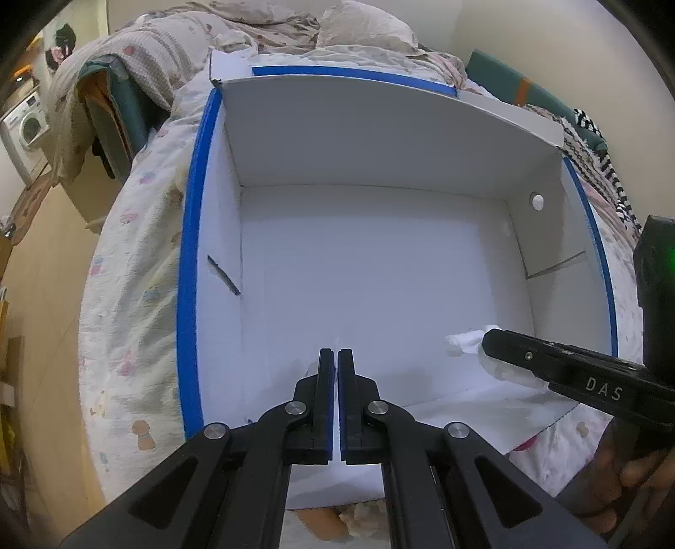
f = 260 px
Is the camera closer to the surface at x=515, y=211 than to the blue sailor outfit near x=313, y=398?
no blue sailor outfit visible
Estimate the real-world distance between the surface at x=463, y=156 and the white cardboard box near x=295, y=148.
15.6 cm
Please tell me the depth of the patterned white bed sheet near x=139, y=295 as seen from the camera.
20.2 cm
